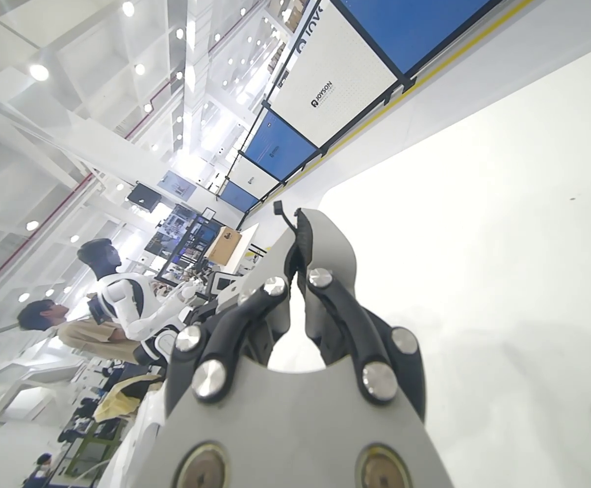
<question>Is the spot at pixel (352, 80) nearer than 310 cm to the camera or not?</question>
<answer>Yes</answer>
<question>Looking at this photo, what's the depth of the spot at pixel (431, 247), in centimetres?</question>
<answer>29.9 cm</answer>
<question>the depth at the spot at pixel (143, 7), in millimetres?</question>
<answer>2973 mm</answer>
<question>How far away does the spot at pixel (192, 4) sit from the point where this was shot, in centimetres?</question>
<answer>329.4 cm</answer>
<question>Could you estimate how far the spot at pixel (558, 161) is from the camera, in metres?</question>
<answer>0.204 m</answer>
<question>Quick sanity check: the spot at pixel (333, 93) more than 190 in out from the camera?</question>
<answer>No</answer>
